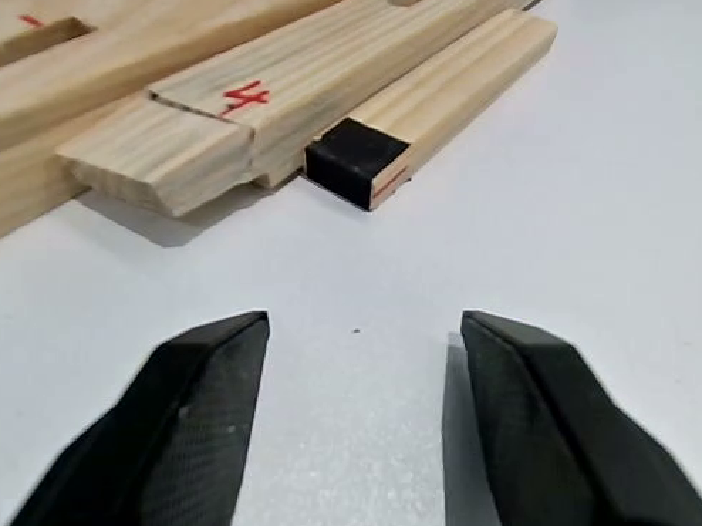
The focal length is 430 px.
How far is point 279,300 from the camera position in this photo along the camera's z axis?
117 mm

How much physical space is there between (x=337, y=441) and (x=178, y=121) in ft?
0.324

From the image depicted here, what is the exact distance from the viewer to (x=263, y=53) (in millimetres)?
157

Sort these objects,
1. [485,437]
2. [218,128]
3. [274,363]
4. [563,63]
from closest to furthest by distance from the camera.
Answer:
[485,437], [274,363], [218,128], [563,63]

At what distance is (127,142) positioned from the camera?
4.87 inches

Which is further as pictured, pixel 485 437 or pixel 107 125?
pixel 107 125

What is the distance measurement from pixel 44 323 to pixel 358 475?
0.087 meters

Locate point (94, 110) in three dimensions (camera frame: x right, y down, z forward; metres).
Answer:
(-0.076, -0.045, 0.136)

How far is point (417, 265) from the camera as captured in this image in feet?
0.408

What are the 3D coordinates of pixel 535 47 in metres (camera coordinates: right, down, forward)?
(0.081, -0.094, 0.195)

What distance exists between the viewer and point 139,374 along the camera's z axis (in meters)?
0.067

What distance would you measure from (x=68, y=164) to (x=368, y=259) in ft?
0.293

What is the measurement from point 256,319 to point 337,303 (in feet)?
0.092

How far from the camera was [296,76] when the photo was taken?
0.147m

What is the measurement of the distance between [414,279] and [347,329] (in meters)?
0.025

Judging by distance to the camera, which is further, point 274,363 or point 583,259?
point 583,259

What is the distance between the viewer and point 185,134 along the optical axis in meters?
0.124

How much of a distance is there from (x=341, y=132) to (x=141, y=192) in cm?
6.6

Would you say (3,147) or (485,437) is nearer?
(485,437)

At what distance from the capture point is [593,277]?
123 millimetres

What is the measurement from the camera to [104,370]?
102 millimetres

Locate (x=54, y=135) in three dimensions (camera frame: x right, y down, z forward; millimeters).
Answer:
(-84, -36, 130)

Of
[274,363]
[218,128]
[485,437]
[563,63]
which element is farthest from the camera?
[563,63]
